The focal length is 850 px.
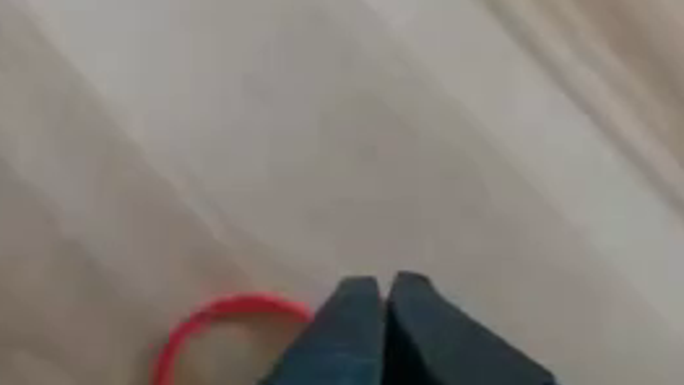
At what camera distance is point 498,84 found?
4.66 inches

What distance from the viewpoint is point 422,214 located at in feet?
0.387

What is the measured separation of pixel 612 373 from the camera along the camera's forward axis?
120 millimetres

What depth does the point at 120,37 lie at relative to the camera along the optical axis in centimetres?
11.5

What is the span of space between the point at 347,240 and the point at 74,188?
1.51 inches

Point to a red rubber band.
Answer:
(204, 347)

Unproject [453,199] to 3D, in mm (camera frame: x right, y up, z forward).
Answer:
(15, -1, 118)

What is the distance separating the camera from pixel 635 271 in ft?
0.393

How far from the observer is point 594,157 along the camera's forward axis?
11.9cm

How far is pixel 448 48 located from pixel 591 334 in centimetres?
4.5

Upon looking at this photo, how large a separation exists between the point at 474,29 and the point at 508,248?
3.1cm

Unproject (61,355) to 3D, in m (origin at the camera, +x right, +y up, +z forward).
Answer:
(-0.039, -0.022, 0.115)

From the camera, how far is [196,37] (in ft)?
0.380

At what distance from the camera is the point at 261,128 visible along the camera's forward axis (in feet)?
0.382
